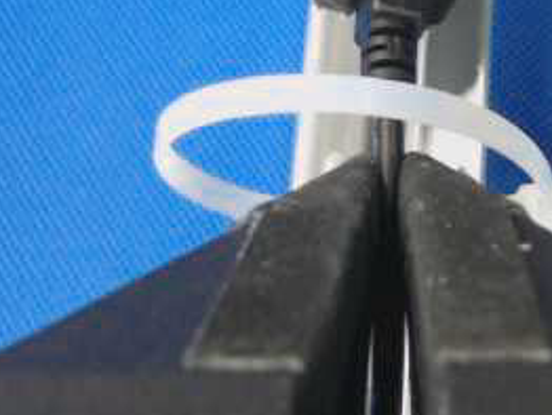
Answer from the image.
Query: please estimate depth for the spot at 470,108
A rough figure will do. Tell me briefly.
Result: Roughly 6 in from the viewpoint.
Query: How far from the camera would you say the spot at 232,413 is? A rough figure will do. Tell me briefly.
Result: Close to 3 in.
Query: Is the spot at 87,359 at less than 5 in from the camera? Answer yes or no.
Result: Yes.
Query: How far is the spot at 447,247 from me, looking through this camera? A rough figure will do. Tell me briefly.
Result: Estimated at 5 in.
